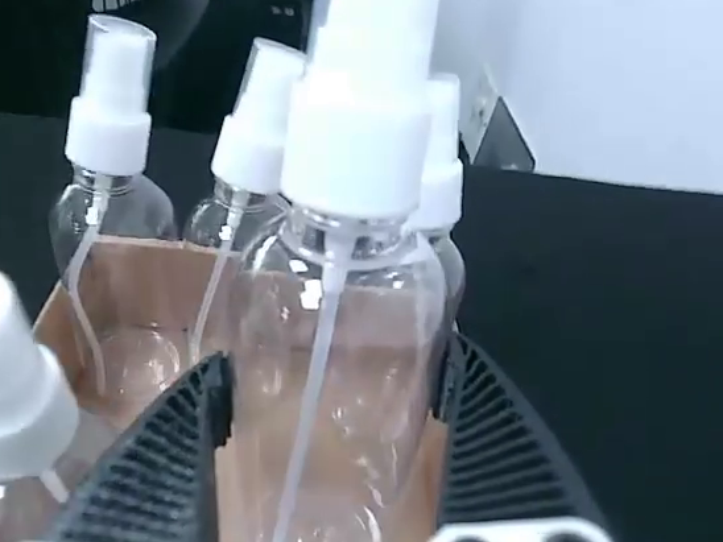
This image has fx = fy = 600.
Looking at this photo, what's the depth of the spot at pixel (x=474, y=288), in cm? A rough figure will do. Use a full sentence. Answer: Looking through the camera, the spot at pixel (x=474, y=288) is about 35 centimeters away.
Distance of the spot at pixel (x=608, y=228) from the lens, in cm? A rough figure will do. Use a full sentence. Answer: The spot at pixel (x=608, y=228) appears at a camera distance of 42 centimeters.
Need the farther of the spot at pixel (x=662, y=96) and the spot at pixel (x=99, y=514) from the camera. Use a full sentence. Answer: Of the spot at pixel (x=662, y=96) and the spot at pixel (x=99, y=514), the one sitting further away is the spot at pixel (x=662, y=96).
